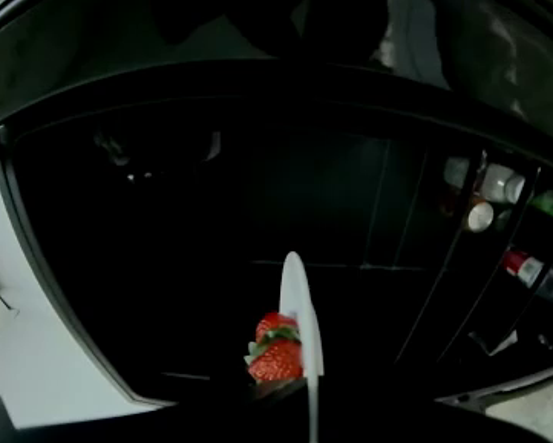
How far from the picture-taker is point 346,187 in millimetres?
388

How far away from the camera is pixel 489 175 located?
253mm

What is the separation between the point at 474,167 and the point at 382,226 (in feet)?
0.929

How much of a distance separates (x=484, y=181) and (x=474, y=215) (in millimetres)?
62

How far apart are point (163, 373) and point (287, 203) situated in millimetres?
332

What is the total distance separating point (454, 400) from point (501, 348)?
14.8 cm

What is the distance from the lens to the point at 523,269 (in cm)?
30.7

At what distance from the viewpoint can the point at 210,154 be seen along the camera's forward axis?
312mm

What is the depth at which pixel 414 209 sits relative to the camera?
0.387 metres

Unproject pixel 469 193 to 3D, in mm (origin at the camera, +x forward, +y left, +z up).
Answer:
(143, -147, 27)

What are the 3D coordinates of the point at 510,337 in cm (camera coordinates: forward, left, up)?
(25.6, -42.4, -20.1)

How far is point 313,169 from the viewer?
0.383 m

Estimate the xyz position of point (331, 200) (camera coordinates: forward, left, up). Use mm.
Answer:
(402, -96, 39)

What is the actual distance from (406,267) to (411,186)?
0.611 ft

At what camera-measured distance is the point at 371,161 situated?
36.3 cm

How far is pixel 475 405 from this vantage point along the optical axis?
0.978ft

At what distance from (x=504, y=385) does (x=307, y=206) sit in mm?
482

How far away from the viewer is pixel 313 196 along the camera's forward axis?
1.329 feet
